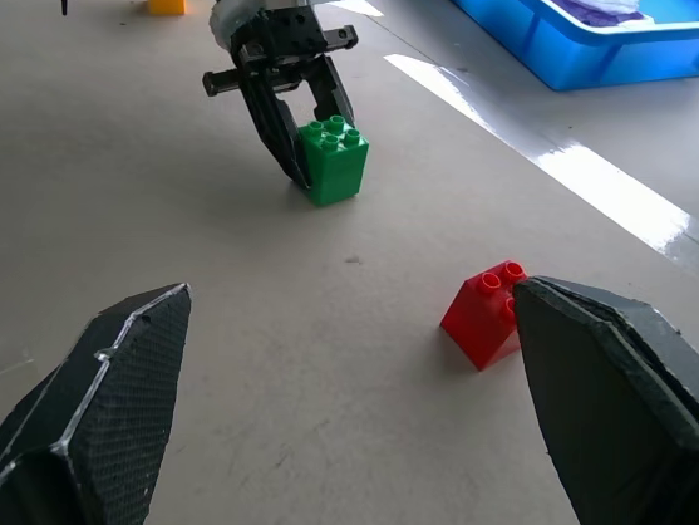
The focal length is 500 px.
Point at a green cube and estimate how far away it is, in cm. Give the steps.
Position in the image: (336, 148)
Edges: (332, 117), (341, 200)
Apparent span = √((341 - 332)² + (200 - 117)²) = 83 px
Real span ≈ 4.7 cm
Depth = focal length · real span / apparent span = 500 · 4.7 / 83 = 28.3 cm
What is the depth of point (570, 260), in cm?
28.7
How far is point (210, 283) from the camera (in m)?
0.243
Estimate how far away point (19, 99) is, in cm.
31.9
